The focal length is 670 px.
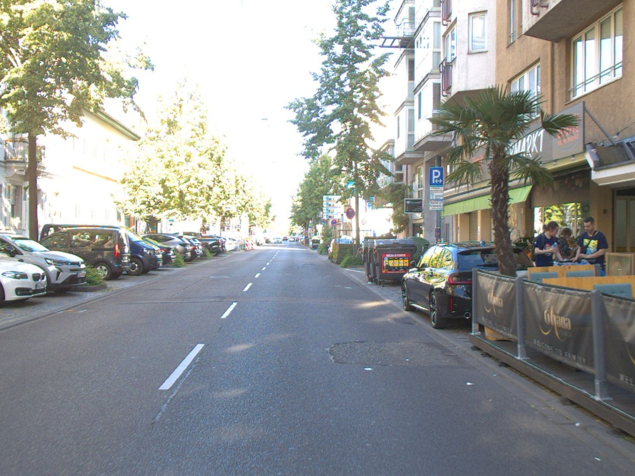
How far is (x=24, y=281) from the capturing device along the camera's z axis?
14.5m

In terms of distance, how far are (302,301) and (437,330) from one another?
5.15 m

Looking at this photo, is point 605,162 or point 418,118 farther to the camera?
point 418,118

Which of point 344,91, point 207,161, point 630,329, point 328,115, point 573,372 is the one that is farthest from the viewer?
point 207,161

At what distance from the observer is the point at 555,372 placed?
710 centimetres

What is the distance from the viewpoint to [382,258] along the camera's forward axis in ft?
70.1

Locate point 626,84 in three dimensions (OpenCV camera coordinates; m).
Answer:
(6.87, -3.25, 15.13)

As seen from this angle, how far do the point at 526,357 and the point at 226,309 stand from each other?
7956mm

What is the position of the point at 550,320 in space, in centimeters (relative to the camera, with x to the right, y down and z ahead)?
(238, 81, 695)

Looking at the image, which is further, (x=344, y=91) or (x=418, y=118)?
(x=344, y=91)

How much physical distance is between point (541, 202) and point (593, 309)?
1514 centimetres

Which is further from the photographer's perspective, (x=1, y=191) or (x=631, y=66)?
(x=1, y=191)

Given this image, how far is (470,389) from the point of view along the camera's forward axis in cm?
717

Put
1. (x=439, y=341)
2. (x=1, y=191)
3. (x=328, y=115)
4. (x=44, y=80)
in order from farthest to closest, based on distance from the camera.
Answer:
(x=328, y=115) → (x=1, y=191) → (x=44, y=80) → (x=439, y=341)

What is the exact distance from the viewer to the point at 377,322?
504 inches

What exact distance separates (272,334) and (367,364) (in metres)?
2.65

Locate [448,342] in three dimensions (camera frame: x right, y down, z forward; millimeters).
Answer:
(2015, 1542, 10454)

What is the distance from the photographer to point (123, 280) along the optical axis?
2415 cm

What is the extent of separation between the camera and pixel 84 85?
21.6 metres

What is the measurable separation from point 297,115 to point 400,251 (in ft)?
55.4

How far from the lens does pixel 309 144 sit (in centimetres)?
3576

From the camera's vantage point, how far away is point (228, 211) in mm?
73021

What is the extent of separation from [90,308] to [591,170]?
11.4 metres
